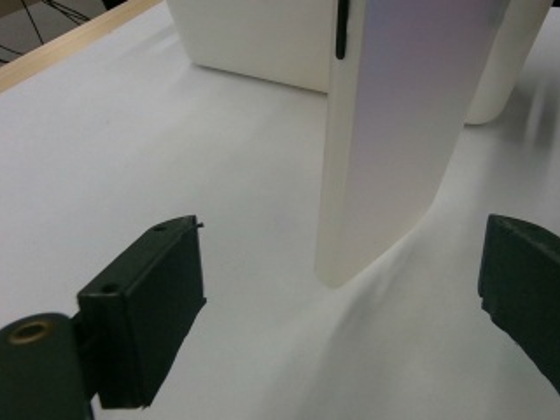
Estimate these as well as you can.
Operator: Say the depth of pixel (226, 403). Use centimetres. Round it. Don't use digits.
Robot: sixteen centimetres
Operator: From where the camera sits, does pixel (177, 335) lie nearer than pixel (56, 74)?
Robot: yes
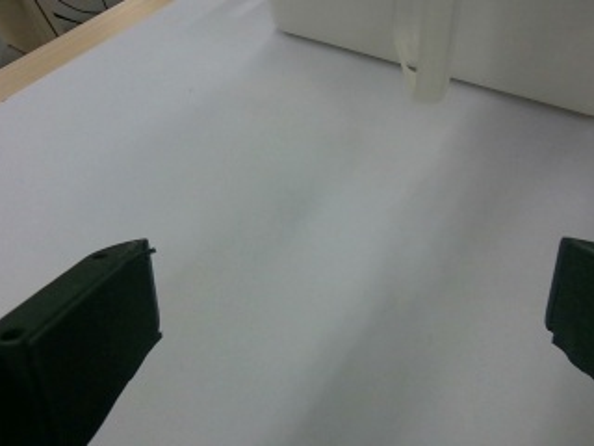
Operator: Say the depth of pixel (516, 290). Use centimetres. Round it. Don't use digits.
Robot: eighteen centimetres
Operator: From where the camera sits, does pixel (82, 196) lie nearer than pixel (431, 407)?
Robot: no
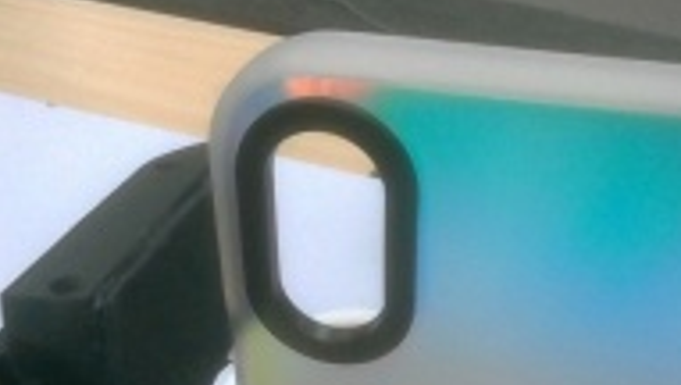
Operator: Say the depth of pixel (547, 23). Use centimetres. Round it. Don't use digits.
Robot: one hundred forty-seven centimetres
Operator: From where the camera sits, does pixel (675, 329) lie nearer than pixel (30, 94)?
Robot: yes
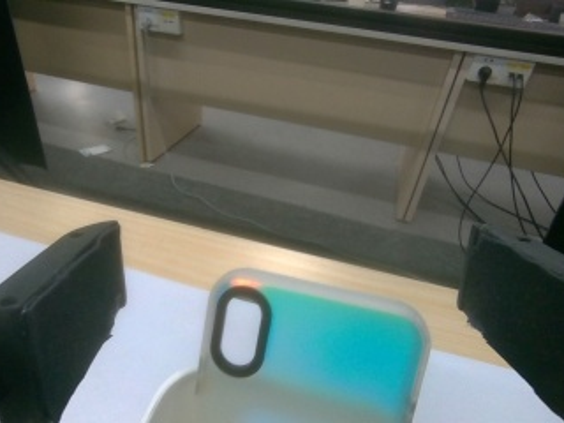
Operator: Say the depth of pixel (321, 318). Use centimetres. Round it. Don't use digits.
Robot: thirteen centimetres
Operator: From where the camera sits, does pixel (372, 304) lie nearer than pixel (6, 263)?
Robot: yes
